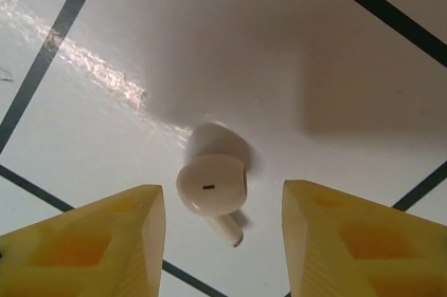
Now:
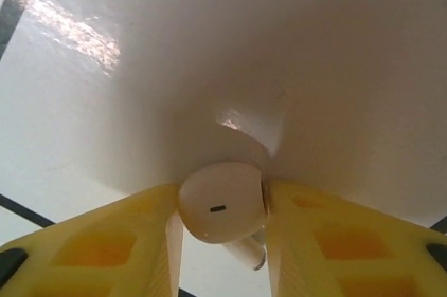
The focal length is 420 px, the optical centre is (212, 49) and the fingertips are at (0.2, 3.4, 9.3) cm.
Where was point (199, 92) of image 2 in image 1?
[196, 98]
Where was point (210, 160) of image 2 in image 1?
[204, 153]
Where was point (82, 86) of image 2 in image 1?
[106, 93]
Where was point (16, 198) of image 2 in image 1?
[47, 188]
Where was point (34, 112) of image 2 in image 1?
[68, 115]
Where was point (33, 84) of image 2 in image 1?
[69, 91]
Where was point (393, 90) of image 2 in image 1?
[345, 97]
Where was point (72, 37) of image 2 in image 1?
[102, 55]
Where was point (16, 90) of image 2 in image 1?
[55, 97]
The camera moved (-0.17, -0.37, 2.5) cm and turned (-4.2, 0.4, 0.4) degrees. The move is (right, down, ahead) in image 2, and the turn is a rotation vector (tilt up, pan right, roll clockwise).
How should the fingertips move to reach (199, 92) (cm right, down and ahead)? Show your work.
In image 1: (196, 98)
Lens distortion: small
Corrected for the turn = (196, 98) rotated by (4.2, -0.4, -0.4) degrees = (193, 67)
Parallax in y = 67 − 92 = -25 px
Pixels from centre = 67 − 49 = 18 px
Depth = (focal length × move down − pixels from centre × move ahead) ÷ parallax = (420 × (-0.37) − 18 × 2.5) ÷ (-25) = (-155.4 − 45) ÷ (-25) = -200.4 ÷ (-25) = 8.0 cm
Right of the camera = (x − centre x) × depth ÷ focal length = (199 − 212) × 8.0 ÷ 420 = -0.2 cm
Down from the camera = (y − centre y) × depth ÷ focal length = (92 − 49) × 8.0 ÷ 420 = 0.8 cm
From the fingertips = (right, down, depth) − fingertips = (-0.2, 0.8, 8.0) − (0.2, 3.4, 9.3) = (-0.4, -2.6, -1.3) cm
If I closed now, would that point be between the fingertips? no
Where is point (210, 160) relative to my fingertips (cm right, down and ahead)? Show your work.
In image 1: (204, 153)
Lens distortion: small
Corrected for the turn = (204, 153) rotated by (4.2, -0.4, -0.4) degrees = (202, 121)
Parallax in y = 121 − 160 = -39 px
Pixels from centre = 121 − 49 = 72 px
Depth = (focal length × move down − pixels from centre × move ahead) ÷ parallax = (420 × (-0.37) − 72 × 2.5) ÷ (-39) = (-155.4 − 180) ÷ (-39) = -335.4 ÷ (-39) = 8.6 cm
Right of the camera = (x − centre x) × depth ÷ focal length = (210 − 212) × 8.6 ÷ 420 = 0.0 cm
Down from the camera = (y − centre y) × depth ÷ focal length = (160 − 49) × 8.6 ÷ 420 = 2.3 cm
From the fingertips = (right, down, depth) − fingertips = (0.0, 2.3, 8.6) − (0.2, 3.4, 9.3) = (-0.2, -1.1, -0.7) cm
If I closed now, would that point be between the fingertips? maybe
